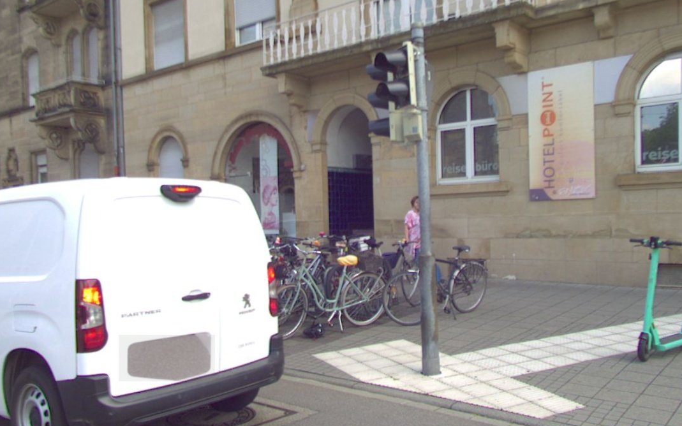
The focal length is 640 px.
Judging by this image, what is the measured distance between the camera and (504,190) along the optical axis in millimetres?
11697

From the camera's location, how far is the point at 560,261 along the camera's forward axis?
1114cm

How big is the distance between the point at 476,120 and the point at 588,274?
3424 mm

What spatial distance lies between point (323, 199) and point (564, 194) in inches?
211

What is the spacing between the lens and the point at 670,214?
33.2 feet

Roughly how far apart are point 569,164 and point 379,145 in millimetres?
3935

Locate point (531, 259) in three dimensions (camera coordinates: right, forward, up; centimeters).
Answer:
(334, 1143, -80)

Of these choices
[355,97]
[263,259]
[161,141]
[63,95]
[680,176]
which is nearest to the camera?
[263,259]

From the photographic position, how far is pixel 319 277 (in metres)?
4.39

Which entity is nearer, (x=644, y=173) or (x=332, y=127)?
(x=644, y=173)

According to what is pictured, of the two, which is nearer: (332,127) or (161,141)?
(332,127)

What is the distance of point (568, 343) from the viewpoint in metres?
6.91

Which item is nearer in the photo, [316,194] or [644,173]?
[644,173]

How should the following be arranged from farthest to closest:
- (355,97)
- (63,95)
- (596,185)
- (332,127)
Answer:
(63,95) → (332,127) → (355,97) → (596,185)

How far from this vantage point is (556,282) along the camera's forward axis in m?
11.1

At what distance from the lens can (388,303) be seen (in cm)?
831

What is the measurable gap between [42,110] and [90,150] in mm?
1993

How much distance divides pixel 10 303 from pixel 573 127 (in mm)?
9511

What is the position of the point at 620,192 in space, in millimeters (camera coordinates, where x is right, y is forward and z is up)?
(4488, 10549, 306)

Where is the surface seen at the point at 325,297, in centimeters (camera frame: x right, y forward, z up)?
(-11, 435, -56)

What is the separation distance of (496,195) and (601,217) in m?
1.85

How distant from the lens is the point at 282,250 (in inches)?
162

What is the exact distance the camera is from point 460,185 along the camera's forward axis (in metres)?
12.2
